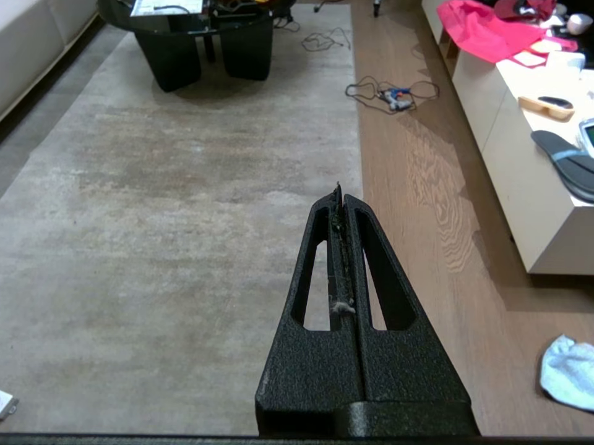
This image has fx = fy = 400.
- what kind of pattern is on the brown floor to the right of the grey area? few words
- wood grain
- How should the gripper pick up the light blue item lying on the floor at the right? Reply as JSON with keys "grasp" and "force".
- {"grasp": "pinch a raised fold from above", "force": "light but firm enough that the fabric doesn't slip"}
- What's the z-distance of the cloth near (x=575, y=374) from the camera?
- Approximately 106 cm
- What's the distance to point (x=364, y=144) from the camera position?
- Approximately 178 cm
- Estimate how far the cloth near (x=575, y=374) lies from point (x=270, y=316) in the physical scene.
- Approximately 87 cm
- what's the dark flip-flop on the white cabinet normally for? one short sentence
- It's worn on the foot as casual footwear.
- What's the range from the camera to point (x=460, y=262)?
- Approximately 135 cm
